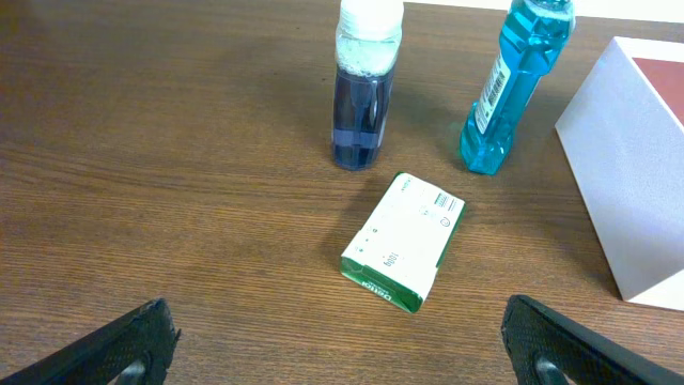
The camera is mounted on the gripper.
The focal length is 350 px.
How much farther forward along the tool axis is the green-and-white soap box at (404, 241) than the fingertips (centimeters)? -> 11.5
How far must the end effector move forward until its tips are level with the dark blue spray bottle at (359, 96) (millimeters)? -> 175
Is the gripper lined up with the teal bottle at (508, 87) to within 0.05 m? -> no
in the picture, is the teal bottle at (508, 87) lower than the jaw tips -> no
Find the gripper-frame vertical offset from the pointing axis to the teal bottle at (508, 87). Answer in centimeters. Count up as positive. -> +3.4
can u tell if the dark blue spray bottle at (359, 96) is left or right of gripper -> right
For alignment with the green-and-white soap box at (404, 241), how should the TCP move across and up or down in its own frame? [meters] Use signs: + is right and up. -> (+0.039, -0.053)
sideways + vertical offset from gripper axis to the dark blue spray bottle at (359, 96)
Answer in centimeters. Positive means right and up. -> (+1.1, +2.6)
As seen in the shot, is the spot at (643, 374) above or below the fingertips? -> below
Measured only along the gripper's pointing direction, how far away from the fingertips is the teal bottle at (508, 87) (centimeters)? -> 17.3
